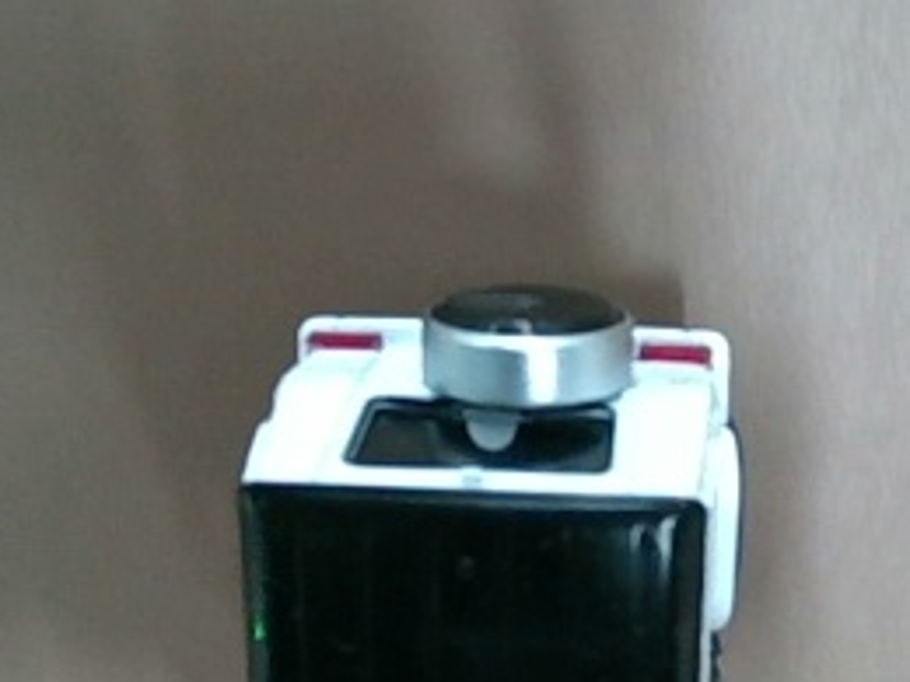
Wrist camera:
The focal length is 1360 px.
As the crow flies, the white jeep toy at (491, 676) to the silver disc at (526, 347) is 1.2 inches.
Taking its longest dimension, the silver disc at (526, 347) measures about 0.8 inches.
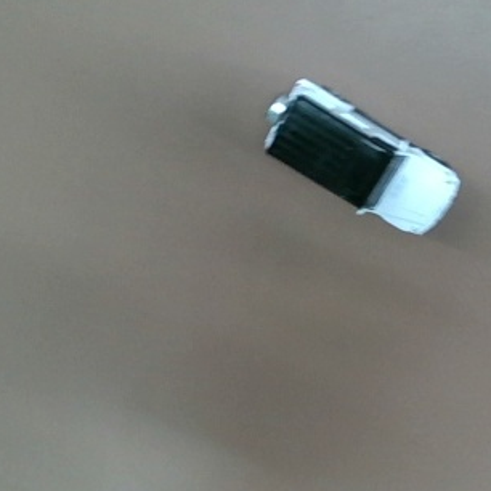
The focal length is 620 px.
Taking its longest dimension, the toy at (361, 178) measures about 5.1 inches.
